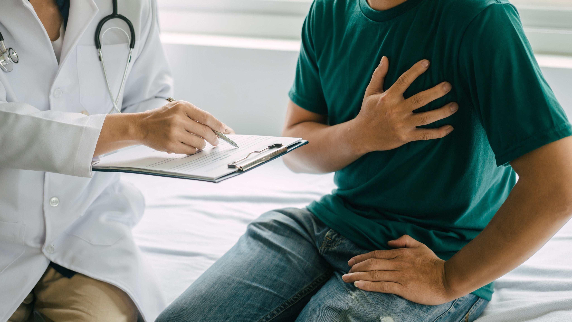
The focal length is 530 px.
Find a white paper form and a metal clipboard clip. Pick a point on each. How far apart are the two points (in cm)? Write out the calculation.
White paper form: at (194, 162), depth ≈ 71.2 cm
Metal clipboard clip: at (259, 159), depth ≈ 68.5 cm
Gap in the image plane ≈ 8.9 cm
Depth gap = 71.2 - 68.5 = 2.7 cm
Total distance = √(gap in the image plane² + depth gap²) = √(8.9² + 2.7²) = 9.3 cm
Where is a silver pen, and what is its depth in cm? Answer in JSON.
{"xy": [215, 132], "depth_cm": 76.1}
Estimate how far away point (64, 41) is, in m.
0.845
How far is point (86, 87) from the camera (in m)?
0.888
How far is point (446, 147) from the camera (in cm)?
76.6
